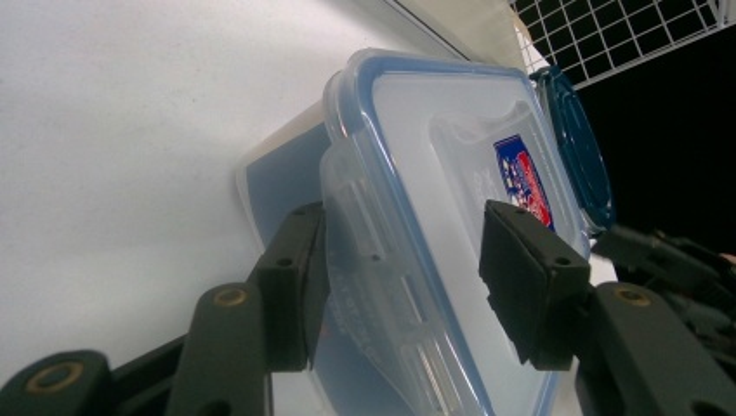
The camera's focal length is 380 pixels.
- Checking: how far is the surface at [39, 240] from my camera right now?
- The surface at [39, 240] sits about 3.7 inches away.
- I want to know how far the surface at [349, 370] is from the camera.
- The depth is 4.0 inches.
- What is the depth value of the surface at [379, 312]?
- Roughly 3.4 inches.
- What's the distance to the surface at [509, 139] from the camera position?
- 6.8 inches.
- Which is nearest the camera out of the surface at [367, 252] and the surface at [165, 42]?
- It's the surface at [367, 252].
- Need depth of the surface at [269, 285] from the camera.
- Its depth is about 2.7 inches.
